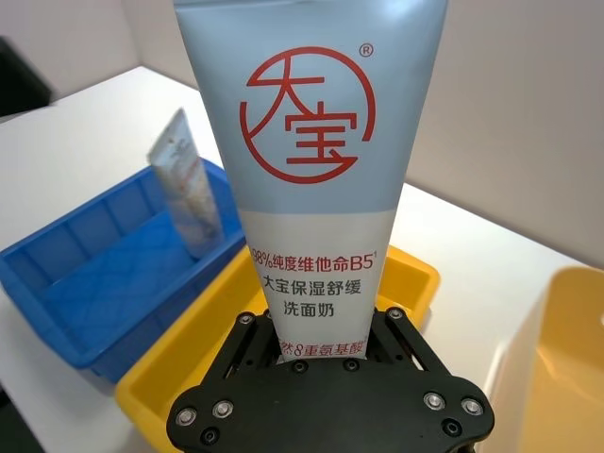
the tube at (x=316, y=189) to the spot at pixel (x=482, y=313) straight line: 0.373 meters
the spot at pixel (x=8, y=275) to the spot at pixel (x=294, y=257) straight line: 0.385 meters
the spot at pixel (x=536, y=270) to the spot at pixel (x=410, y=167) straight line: 0.207 meters
